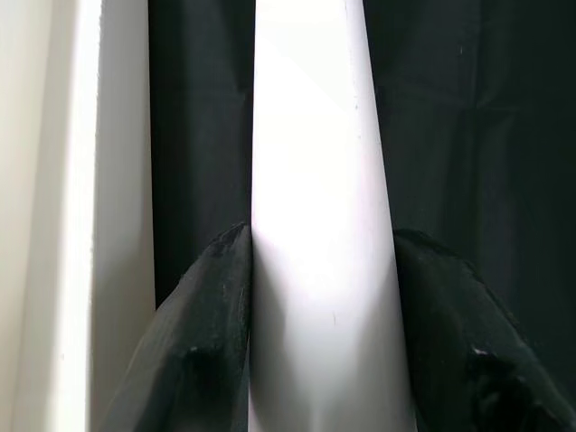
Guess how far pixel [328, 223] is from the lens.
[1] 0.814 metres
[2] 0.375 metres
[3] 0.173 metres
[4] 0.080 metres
4
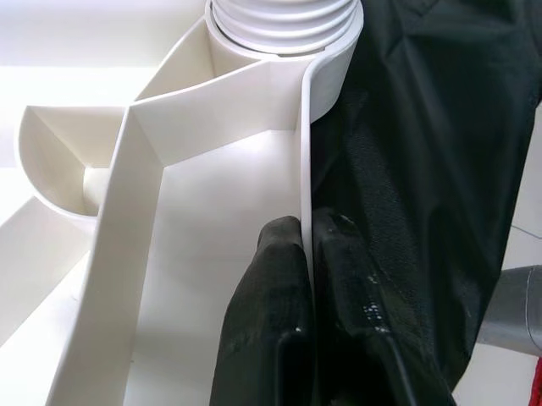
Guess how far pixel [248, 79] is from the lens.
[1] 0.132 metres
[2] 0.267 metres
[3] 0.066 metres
1
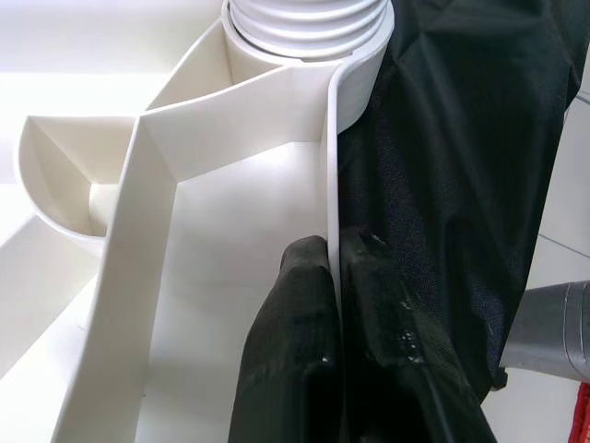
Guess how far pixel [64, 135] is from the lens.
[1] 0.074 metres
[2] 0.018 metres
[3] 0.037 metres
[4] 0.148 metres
4
